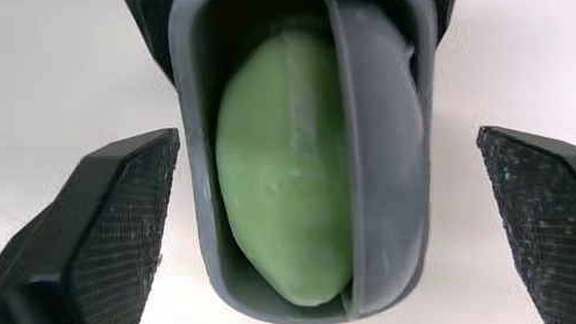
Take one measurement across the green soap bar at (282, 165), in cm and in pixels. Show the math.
Actual size ≈ 4.8 cm
Opposite edges: (269, 38), (297, 305)
Size in the image = √((297 - 269)² + (305 - 38)²) = 268 px
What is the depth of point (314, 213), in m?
0.07
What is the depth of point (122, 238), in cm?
7.0
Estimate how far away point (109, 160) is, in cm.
7.3
